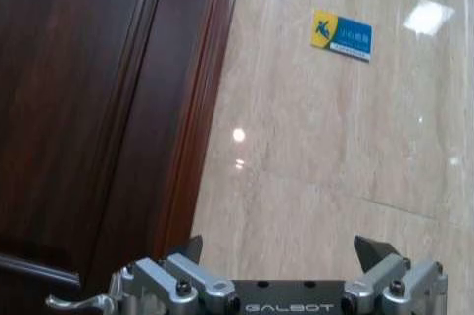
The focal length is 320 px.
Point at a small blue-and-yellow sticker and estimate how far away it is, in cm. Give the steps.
Location: (345, 36)
Endpoints: (312, 26), (371, 43)
Apparent size = √((371 − 312)² + (43 − 26)²) = 61 px
Actual size ≈ 12.2 cm
Depth = focal length × actual size ÷ apparent size = 320 × 12.2 ÷ 61 = 64.0 cm
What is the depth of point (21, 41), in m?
0.679
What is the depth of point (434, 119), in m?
0.624
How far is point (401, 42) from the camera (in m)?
0.658
